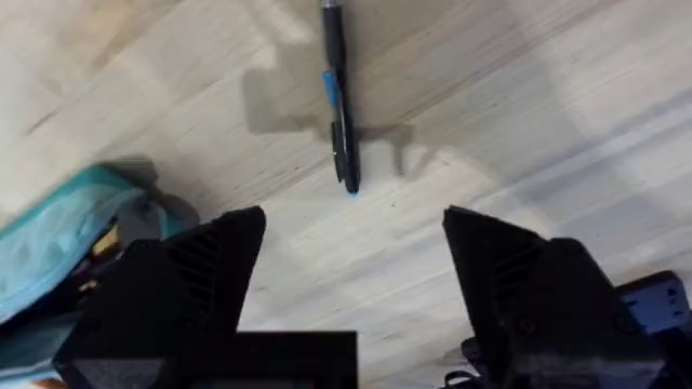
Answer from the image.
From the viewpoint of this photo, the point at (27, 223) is 28 centimetres away.
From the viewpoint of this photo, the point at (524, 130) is 27 centimetres away.
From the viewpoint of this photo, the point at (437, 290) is 36 centimetres away.
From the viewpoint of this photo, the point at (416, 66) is 25 centimetres away.
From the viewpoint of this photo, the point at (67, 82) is 25 centimetres away.
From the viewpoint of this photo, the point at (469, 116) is 26 centimetres away.
